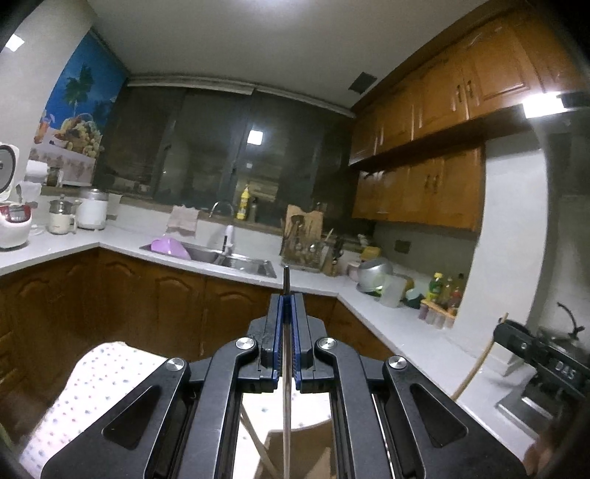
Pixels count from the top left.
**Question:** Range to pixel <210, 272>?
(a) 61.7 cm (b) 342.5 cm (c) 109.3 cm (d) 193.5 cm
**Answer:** c

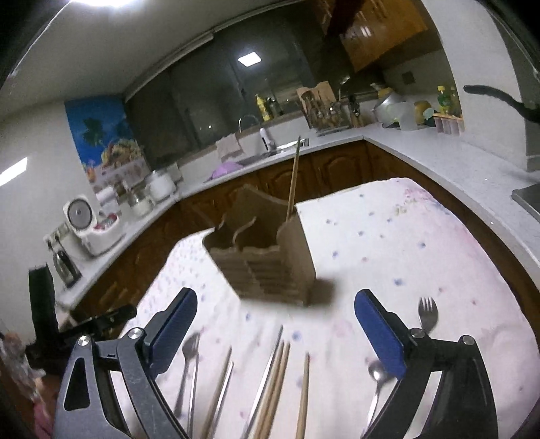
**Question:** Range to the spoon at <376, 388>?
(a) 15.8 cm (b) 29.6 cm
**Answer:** a

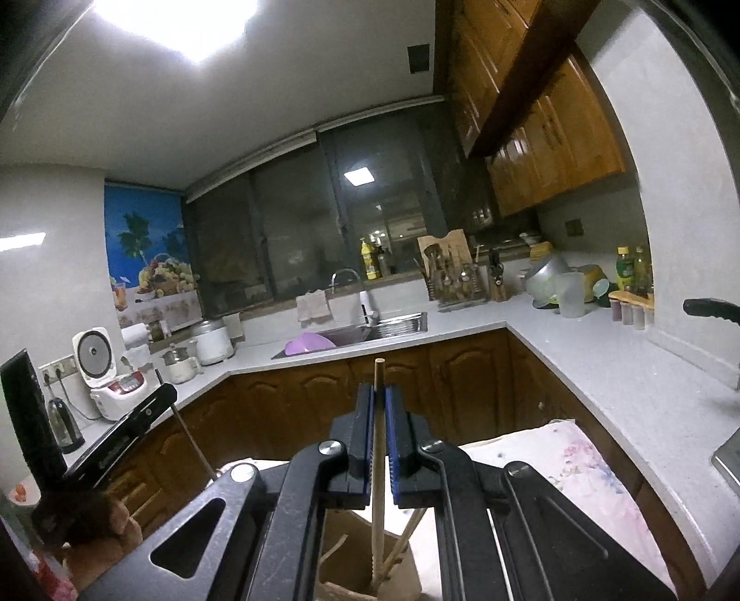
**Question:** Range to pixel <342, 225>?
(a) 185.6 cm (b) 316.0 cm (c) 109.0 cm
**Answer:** a

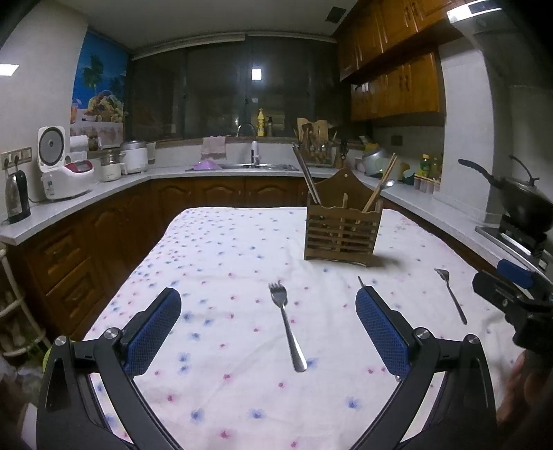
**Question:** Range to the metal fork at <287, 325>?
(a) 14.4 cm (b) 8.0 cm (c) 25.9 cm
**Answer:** c

